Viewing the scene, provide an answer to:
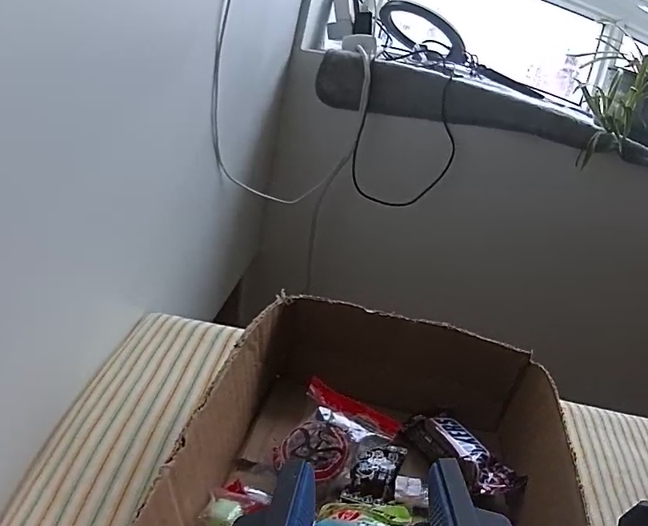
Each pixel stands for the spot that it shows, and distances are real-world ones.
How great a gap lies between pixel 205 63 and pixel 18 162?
0.220m

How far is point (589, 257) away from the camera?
0.659 m

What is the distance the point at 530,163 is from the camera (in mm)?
629

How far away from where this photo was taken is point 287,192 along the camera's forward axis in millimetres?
699

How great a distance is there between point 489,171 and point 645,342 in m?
0.402

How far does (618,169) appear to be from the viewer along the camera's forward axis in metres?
0.606

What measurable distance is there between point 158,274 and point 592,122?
580mm

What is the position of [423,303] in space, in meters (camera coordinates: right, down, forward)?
(0.149, 0.060, 0.729)

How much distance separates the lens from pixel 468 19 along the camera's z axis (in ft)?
3.994

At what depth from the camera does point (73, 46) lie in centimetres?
20.3

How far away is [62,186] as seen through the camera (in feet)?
0.758

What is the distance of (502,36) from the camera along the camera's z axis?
1217 mm

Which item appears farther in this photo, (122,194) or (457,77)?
(457,77)

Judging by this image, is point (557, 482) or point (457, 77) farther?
point (457, 77)

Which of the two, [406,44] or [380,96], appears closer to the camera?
[380,96]

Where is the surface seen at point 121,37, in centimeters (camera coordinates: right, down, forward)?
(-11.5, -13.1, 24.3)

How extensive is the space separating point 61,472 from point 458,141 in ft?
1.952
